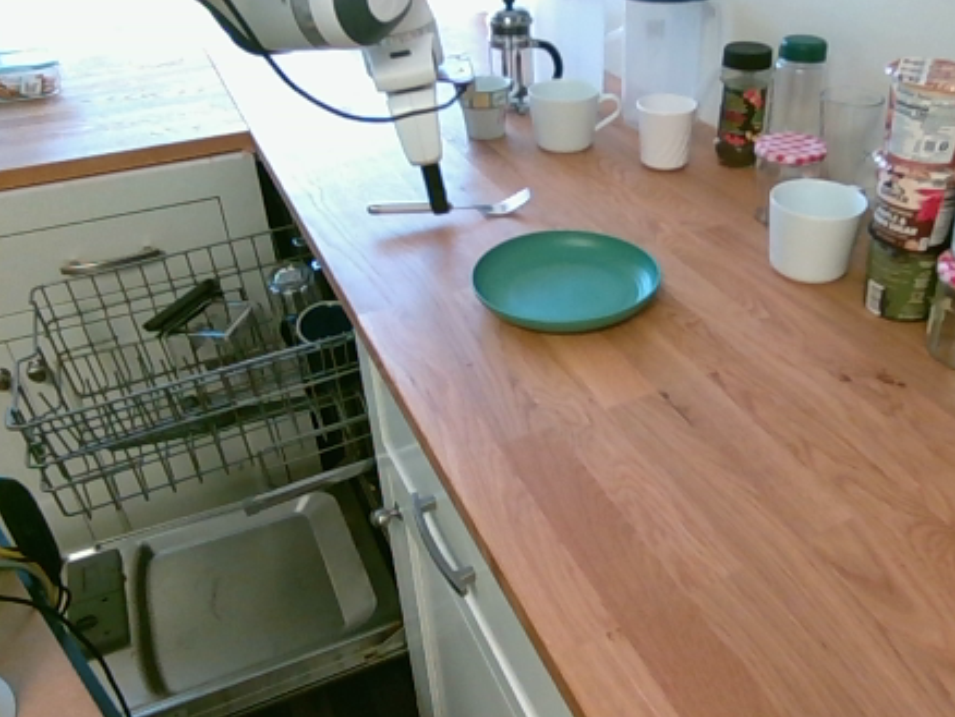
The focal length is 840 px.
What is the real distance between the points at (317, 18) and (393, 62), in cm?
10.2
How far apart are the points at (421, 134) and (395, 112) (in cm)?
3.3
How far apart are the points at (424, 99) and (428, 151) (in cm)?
5.3
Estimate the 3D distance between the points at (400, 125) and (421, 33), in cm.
10.2
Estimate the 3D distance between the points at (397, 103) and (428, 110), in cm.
3.1
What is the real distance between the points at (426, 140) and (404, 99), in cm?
4.6
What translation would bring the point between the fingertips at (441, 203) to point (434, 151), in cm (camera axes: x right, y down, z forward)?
1.8, -3.4, -14.2
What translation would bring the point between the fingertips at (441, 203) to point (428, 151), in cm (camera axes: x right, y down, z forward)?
1.1, -3.4, -14.4
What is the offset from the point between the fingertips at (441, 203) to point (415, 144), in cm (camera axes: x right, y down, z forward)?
-0.1, -3.9, -14.9
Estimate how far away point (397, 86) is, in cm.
84.8
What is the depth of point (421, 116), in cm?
86.1
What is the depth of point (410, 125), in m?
0.86
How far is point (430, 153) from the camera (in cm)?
88.0
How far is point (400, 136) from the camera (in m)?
0.87
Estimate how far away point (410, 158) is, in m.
0.88
